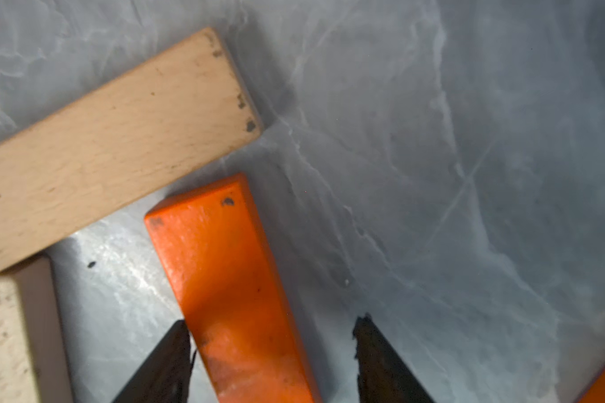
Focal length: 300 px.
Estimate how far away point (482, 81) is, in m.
0.09
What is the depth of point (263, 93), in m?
0.09
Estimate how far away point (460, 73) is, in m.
0.09
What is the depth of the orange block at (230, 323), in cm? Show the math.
Physical size ≈ 3.0 cm
Opposite edges: (194, 336), (288, 304)
Size in pixels = √((288 - 194)² + (336 - 304)²) = 99 px
Distance from the camera = focal length · physical size / size in pixels = 300 · 3.0 / 99 = 9.1 cm
